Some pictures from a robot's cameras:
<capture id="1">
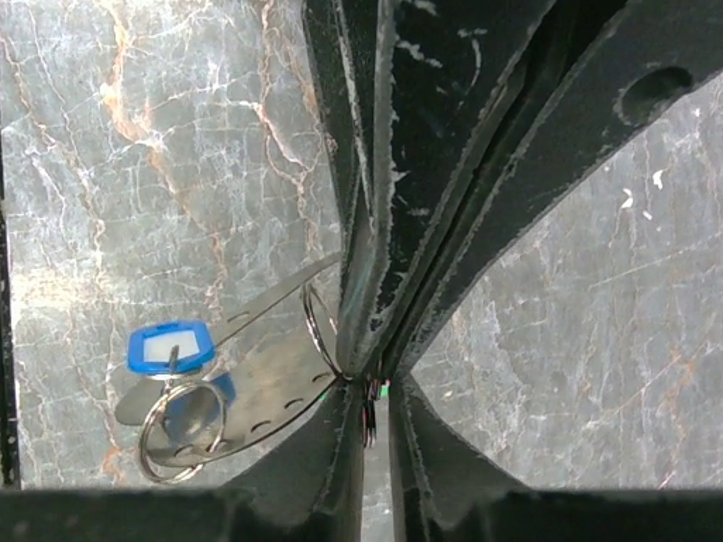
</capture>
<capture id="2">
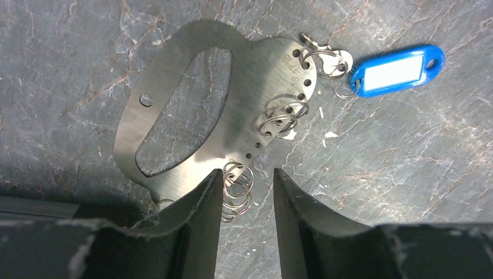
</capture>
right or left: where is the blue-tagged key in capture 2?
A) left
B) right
B) right
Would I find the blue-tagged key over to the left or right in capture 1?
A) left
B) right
A) left
